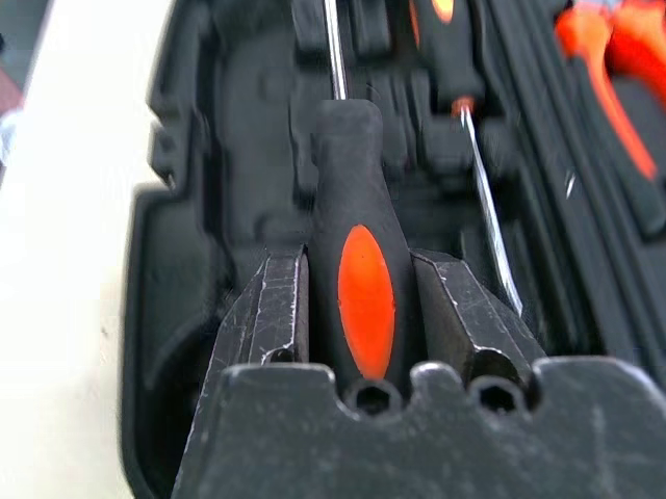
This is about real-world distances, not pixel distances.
Next, the distance between pixel <400, 279> and pixel <88, 332>.
Answer:
roughly 5.0 inches
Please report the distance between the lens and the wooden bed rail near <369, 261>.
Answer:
I can't tell, because I don't see any wooden bed rail.
Between the screwdriver near <364, 261> and pixel <544, 322>, what's closest to the camera?
Answer:
the screwdriver near <364, 261>
